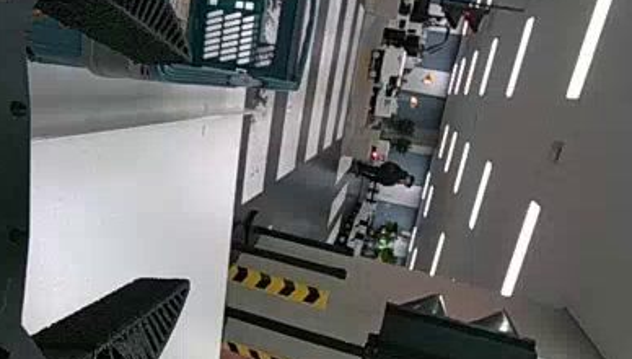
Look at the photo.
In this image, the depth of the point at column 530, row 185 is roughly 4.197m.
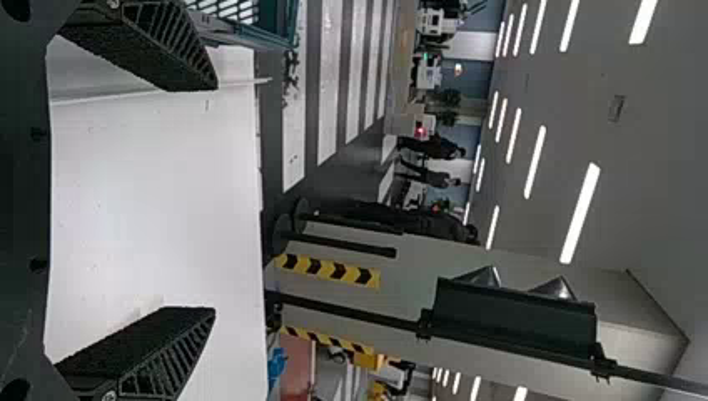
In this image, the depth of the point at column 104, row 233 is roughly 0.393m.
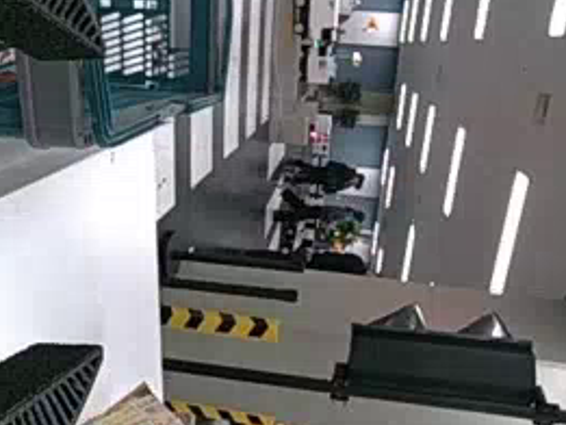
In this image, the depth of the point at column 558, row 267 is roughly 3.384m.
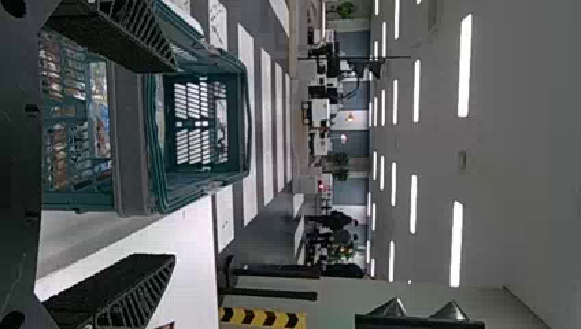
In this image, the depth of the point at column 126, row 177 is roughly 0.267m.
